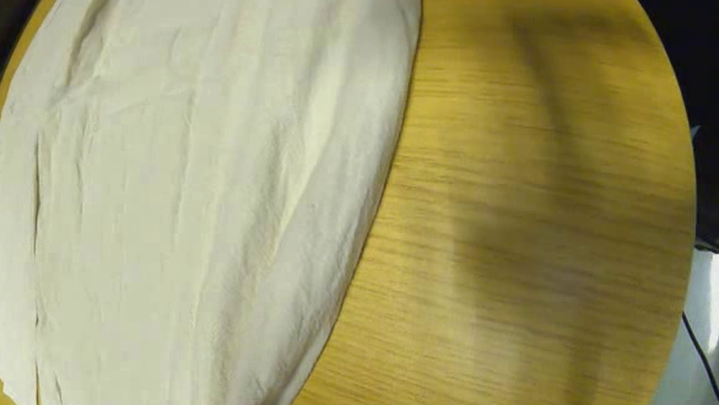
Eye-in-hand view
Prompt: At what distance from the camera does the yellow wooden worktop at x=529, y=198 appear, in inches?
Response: 3.7 inches

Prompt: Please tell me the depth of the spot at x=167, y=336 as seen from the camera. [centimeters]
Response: 13.6 centimeters

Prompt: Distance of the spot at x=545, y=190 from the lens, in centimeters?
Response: 9.3 centimeters

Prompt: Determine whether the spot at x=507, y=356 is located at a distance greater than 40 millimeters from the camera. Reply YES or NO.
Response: YES

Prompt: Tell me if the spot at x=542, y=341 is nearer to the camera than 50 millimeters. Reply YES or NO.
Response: NO

